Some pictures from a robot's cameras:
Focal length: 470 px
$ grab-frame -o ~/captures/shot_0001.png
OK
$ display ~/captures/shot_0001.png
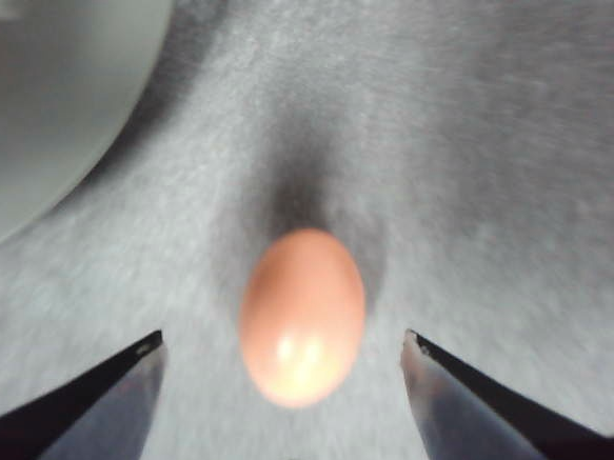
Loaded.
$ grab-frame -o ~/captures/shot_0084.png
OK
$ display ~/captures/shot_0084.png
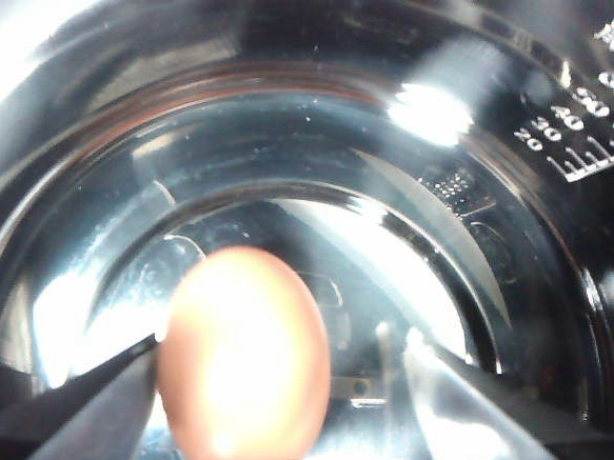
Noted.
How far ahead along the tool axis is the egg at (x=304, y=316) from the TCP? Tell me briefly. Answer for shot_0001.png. The egg at (x=304, y=316): 0.017m.
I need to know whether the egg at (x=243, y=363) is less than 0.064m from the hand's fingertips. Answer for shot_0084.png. Yes.
